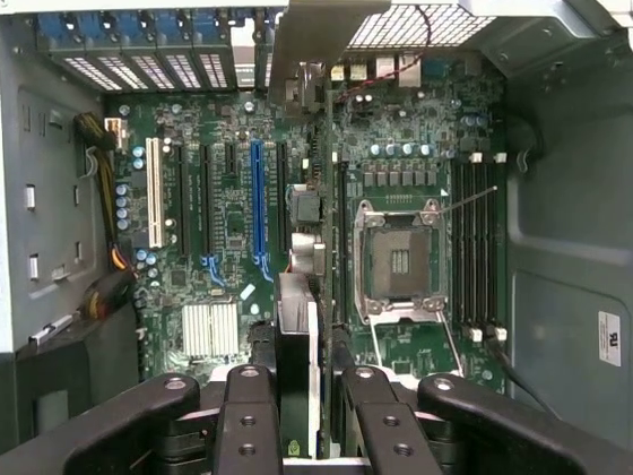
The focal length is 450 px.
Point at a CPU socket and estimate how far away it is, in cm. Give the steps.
Location: (400, 249)
Opposite edges: (398, 212), (400, 320)
Size in pixels = sqrt((400 - 398)^2 + (320 - 212)^2) = 108 px
True size: about 8.7 cm
Distance = focal length * true size / size in pixels = 450 * 8.7 / 108 = 36.2 cm
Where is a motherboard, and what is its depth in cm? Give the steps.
Location: (226, 209)
Opposite edges: (118, 227), (503, 222)
Size in pixels = sqrt((503 - 118)^2 + (227 - 222)^2) = 385 px
True size: about 31.6 cm
Distance = focal length * true size / size in pixels = 450 * 31.6 / 385 = 36.9 cm
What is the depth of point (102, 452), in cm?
8.1
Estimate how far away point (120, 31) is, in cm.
24.2
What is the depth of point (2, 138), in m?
0.215
